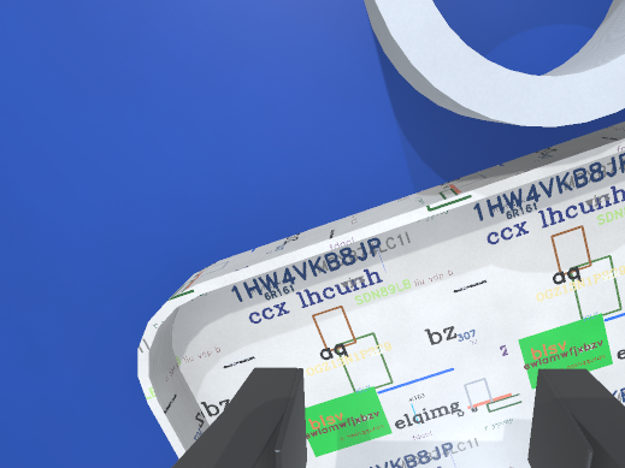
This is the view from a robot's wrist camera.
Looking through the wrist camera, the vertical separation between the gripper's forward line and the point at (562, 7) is 0.098 m up.
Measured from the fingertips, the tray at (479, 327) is 0.102 m away.
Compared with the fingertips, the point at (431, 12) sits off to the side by 0.005 m to the right.
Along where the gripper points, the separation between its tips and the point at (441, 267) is 0.094 m.
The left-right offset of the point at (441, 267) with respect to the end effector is 0.016 m to the right.
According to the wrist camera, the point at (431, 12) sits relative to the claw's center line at 0.089 m up.
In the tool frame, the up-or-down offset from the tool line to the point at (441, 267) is 0.005 m up.
